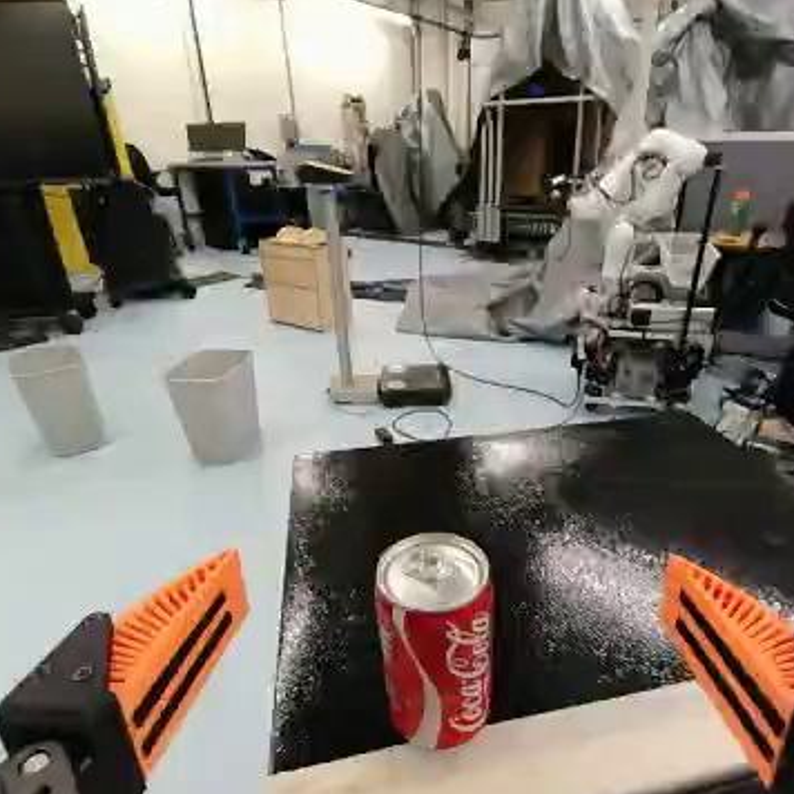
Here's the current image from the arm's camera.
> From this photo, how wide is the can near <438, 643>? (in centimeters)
about 5.5 centimeters
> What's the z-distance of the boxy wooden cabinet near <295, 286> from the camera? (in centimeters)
about 355.1 centimeters
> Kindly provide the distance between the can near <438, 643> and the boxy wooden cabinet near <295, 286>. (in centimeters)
about 366.5 centimeters
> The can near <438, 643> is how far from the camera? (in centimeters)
about 24.9 centimeters
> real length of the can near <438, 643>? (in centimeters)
about 11.8 centimeters
